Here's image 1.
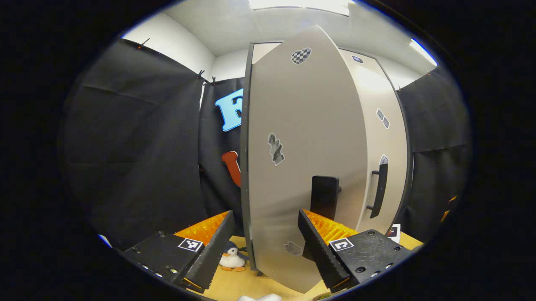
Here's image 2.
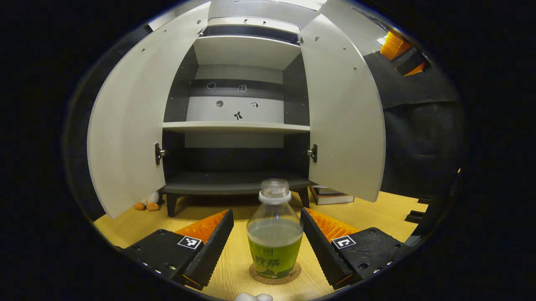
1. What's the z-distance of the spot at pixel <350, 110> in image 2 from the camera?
24.9 centimetres
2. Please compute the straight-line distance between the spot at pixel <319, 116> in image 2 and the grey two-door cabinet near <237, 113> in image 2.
38.7 centimetres
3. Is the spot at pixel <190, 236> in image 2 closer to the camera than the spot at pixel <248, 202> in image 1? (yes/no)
yes
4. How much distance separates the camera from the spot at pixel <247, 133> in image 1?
31.4 centimetres
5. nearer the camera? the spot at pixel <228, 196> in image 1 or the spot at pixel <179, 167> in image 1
the spot at pixel <179, 167> in image 1
